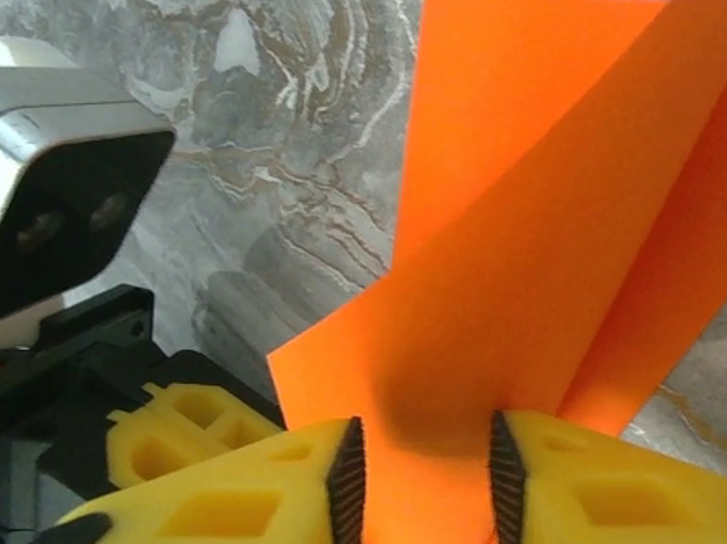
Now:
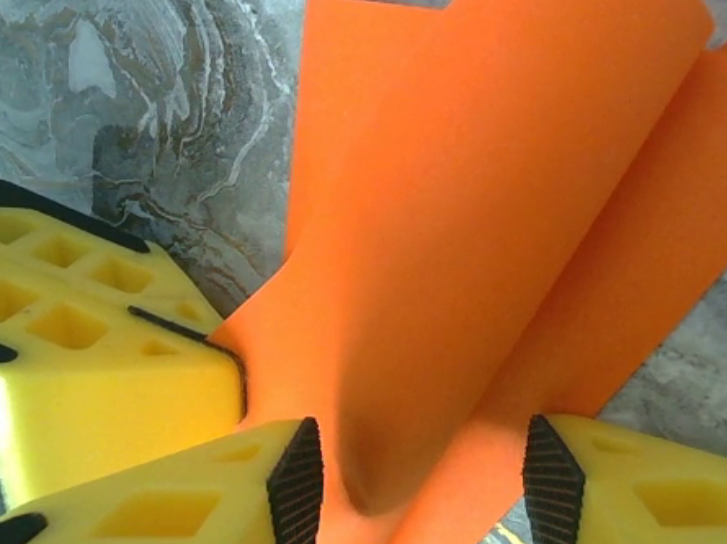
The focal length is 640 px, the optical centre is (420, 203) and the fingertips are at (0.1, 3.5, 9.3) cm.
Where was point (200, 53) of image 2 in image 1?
[344, 32]
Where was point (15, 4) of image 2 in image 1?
out of view
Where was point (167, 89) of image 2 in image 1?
[309, 64]
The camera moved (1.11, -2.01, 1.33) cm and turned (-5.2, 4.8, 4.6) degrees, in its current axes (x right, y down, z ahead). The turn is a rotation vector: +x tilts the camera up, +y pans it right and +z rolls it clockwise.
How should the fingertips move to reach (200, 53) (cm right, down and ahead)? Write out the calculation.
Same point in image 1: (344, 32)
Lens distortion: small
With the camera's turn undone = (344, 32) rotated by (5.2, -4.8, -4.6) degrees = (269, -26)
Shift in y = -26 - 53 = -79 px
Pixels from centre = -26 - 203 = -229 px
Depth = (focal length * move down - pixels from centre * move ahead) / shift = (640 * (-2.01) - (-229) * 1.33) / (-79) = (-1286.4 - (-304.57)) / (-79) = -981.83 / (-79) = 12.4 cm
Right of the camera = (x - centre x) * depth / focal length = (200 - 420) * 12.4 / 640 = -4.3 cm
Down from the camera = (y - centre y) * depth / focal length = (53 - 203) * 12.4 / 640 = -2.9 cm
From the fingertips = (right, down, depth) - fingertips = (-4.3, -2.9, 12.4) - (0.1, 3.5, 9.3) = (-4.4, -6.4, 3.1) cm
Is that point where the fingertips would close? no
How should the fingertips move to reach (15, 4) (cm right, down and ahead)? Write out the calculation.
Same point in image 1: out of view, so can't triangulate
Depth by eye: about 16.9 cm
Right of the camera = (x - centre x) * depth / focal length = (15 - 420) * 16.9 / 640 = -10.7 cm
Down from the camera = (y - centre y) * depth / focal length = (4 - 203) * 16.9 / 640 = -5.3 cm
From the fingertips = (right, down, depth) - fingertips = (-10.7, -5.3, 16.9) - (0.1, 3.5, 9.3) = (-10.8, -8.8, 7.6) cm
Is that point where the fingertips would close? no
